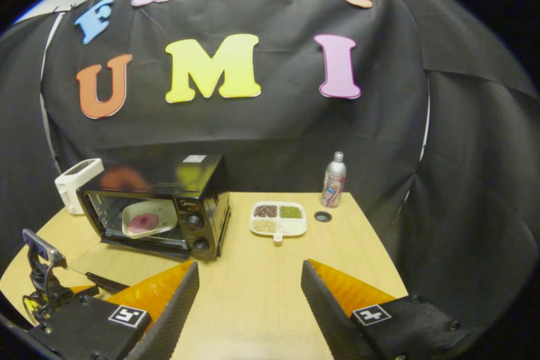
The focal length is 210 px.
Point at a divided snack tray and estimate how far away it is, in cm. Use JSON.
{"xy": [269, 224], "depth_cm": 55.6}
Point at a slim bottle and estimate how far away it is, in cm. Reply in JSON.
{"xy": [335, 171], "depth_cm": 59.3}
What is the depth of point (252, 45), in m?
0.602
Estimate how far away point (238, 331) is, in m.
0.272
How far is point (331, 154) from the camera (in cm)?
76.2
